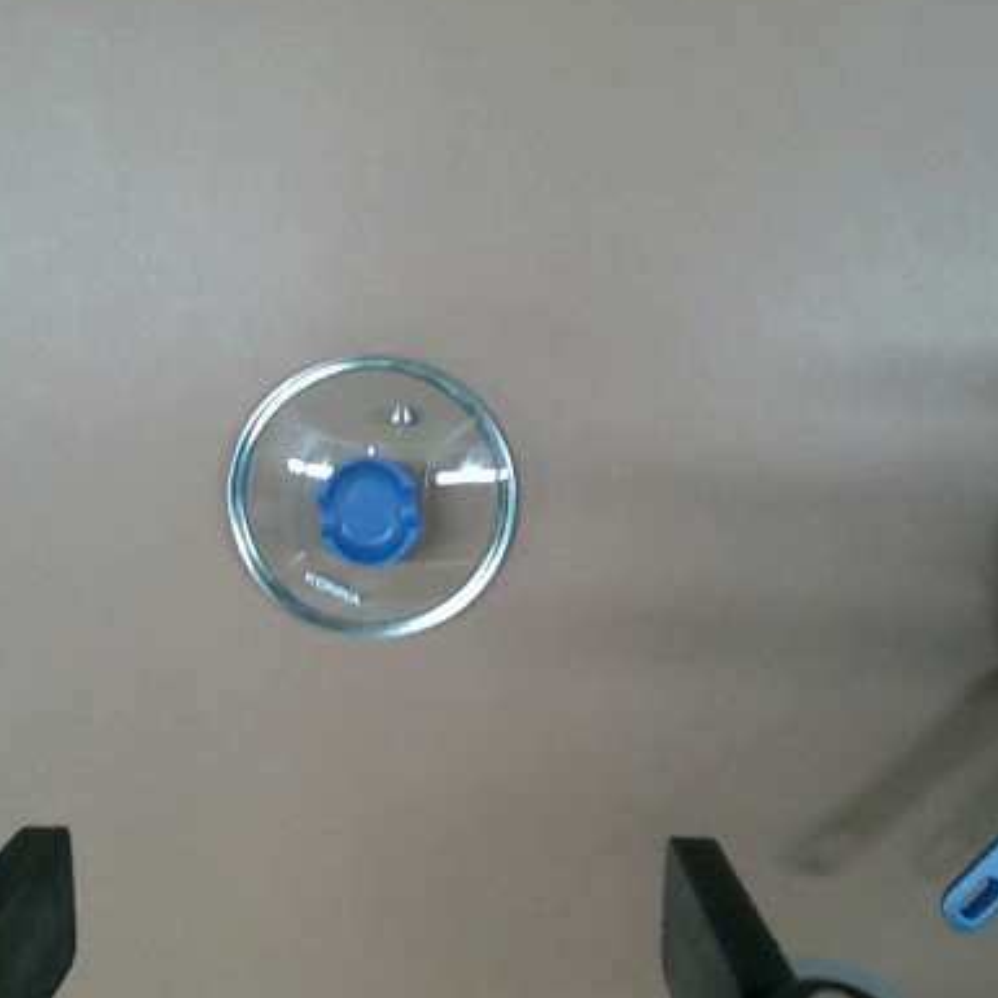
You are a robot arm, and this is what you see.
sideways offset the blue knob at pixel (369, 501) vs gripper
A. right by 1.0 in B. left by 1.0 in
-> B
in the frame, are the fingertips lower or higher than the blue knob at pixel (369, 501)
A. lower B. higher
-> A
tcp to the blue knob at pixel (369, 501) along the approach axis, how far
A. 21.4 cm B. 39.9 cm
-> B
